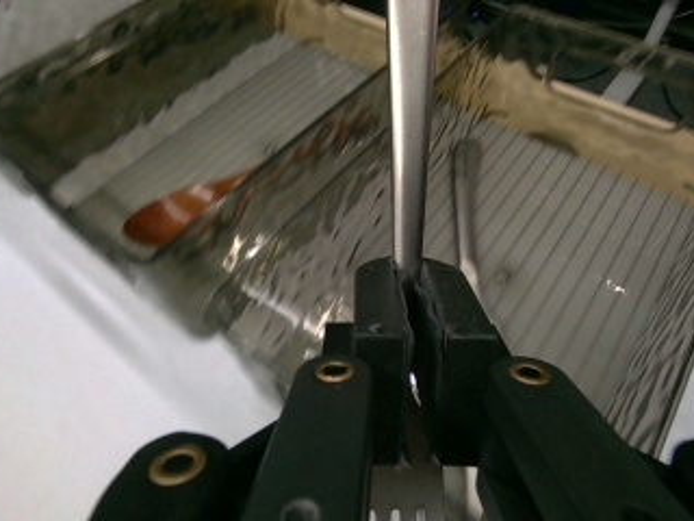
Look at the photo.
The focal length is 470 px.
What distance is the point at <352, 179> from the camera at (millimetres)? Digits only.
267
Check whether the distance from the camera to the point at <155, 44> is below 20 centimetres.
No
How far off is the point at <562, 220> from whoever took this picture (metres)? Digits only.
0.283
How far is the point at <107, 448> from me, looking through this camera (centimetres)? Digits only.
22.9
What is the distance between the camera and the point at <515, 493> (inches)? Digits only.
2.5
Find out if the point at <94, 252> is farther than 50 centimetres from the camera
No
